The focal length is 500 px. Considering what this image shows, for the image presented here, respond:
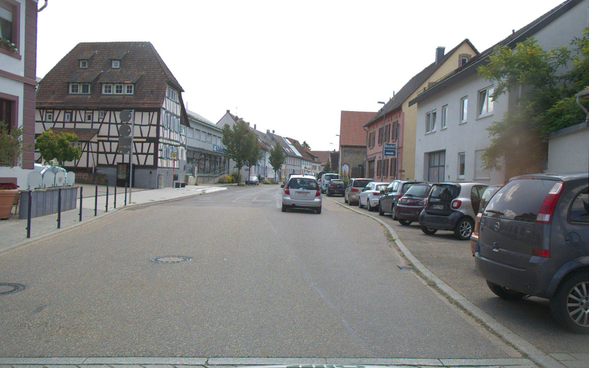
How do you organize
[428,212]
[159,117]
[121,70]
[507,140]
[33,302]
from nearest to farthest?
1. [33,302]
2. [428,212]
3. [507,140]
4. [159,117]
5. [121,70]

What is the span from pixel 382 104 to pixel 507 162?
27.1m

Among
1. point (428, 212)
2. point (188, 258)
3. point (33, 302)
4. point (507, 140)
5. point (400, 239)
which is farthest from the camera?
point (507, 140)

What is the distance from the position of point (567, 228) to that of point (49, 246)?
943 centimetres

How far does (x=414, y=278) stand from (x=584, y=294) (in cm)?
314

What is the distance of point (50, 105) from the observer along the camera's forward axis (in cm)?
4322

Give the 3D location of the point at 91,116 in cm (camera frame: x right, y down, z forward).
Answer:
(-1797, -533, 4288)

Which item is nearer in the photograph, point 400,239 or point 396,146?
point 400,239

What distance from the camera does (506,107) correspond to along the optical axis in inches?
867

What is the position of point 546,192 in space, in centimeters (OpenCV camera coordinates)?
(264, 12, 529)

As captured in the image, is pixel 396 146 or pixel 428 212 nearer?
pixel 428 212

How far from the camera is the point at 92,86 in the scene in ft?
142

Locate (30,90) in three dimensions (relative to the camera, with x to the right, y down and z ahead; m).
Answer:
(-10.40, -3.32, 19.16)

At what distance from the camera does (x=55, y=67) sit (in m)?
45.4

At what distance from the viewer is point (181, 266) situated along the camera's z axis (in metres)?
8.35

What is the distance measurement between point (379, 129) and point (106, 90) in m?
26.3

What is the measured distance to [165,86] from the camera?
42579mm

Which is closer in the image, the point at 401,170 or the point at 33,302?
the point at 33,302

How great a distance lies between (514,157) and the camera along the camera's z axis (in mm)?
19199

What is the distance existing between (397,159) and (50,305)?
38.2 meters

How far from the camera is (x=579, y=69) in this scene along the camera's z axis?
19.6 m

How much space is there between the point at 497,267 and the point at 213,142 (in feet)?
236

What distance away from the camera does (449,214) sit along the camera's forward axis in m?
13.8
